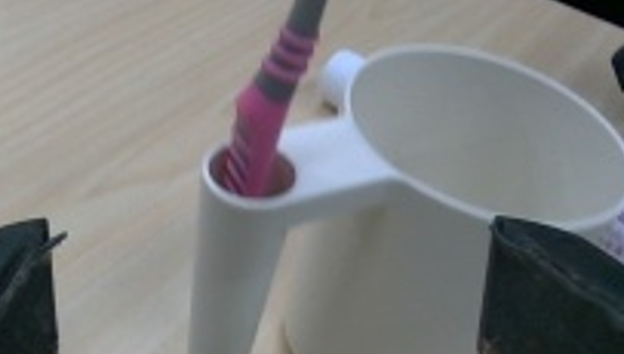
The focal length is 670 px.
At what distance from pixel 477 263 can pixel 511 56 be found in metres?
0.29

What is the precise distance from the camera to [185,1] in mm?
403

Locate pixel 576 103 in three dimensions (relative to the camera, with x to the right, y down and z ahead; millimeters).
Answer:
(74, -21, 203)

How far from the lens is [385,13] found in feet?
1.45

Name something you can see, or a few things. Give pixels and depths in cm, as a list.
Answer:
- cup (444, 244): 16.3 cm
- toothbrush (290, 41): 13.3 cm
- narrow tube holder (235, 284): 15.9 cm

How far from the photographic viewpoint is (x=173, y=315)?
0.23 metres

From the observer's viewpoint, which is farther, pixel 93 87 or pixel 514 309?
pixel 93 87

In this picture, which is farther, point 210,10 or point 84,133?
point 210,10

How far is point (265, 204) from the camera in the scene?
143mm

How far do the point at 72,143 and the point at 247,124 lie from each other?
174 mm

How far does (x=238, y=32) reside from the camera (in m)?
0.39

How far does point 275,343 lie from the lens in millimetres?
233

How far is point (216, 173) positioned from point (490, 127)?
10.4 cm

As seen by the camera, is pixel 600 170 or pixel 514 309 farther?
pixel 600 170

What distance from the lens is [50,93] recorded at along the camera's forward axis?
0.31 m

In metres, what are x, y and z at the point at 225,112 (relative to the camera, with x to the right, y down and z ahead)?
(-0.043, -0.032, 0.327)

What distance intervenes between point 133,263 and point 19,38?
16.5 cm

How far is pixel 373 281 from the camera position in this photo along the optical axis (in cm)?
18.0
